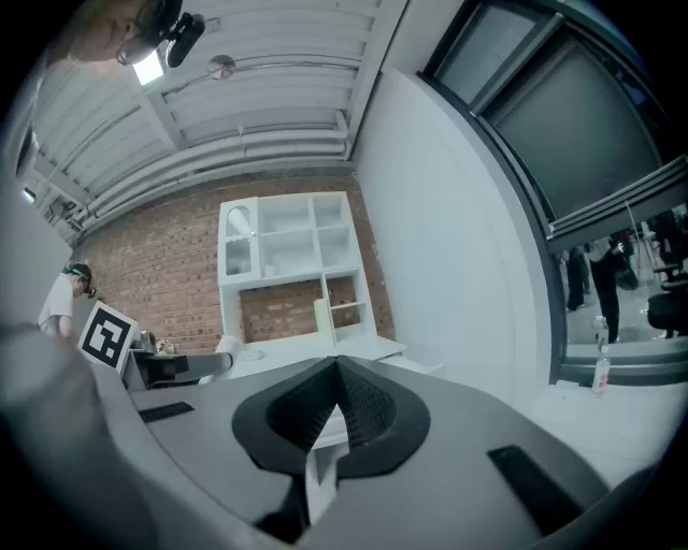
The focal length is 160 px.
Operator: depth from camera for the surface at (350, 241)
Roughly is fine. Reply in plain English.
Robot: I'd say 1204 mm.
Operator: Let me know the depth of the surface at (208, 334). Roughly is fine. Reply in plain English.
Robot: Approximately 1039 mm.
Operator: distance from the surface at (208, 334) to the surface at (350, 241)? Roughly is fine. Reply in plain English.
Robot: Just about 1377 mm.
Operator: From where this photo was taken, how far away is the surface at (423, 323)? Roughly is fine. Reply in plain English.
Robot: Depth: 1003 mm.
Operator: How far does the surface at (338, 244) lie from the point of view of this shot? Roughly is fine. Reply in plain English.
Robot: It's roughly 1359 mm from the lens.
